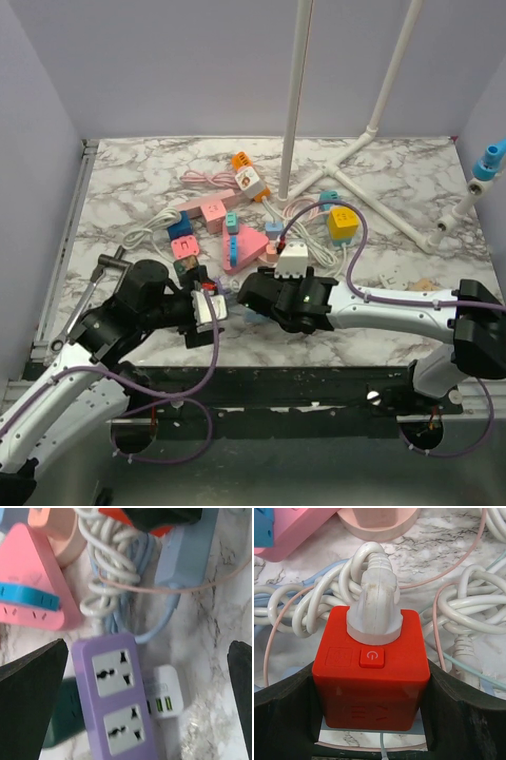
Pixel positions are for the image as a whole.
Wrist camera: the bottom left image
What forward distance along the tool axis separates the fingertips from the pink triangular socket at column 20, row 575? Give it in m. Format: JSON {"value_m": 0.153}
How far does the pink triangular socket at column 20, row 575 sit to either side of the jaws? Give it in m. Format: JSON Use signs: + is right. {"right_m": -0.152}
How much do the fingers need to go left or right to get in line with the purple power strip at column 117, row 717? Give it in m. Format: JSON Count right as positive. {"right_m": -0.028}
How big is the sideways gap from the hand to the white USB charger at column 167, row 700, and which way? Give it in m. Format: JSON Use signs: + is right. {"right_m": 0.013}
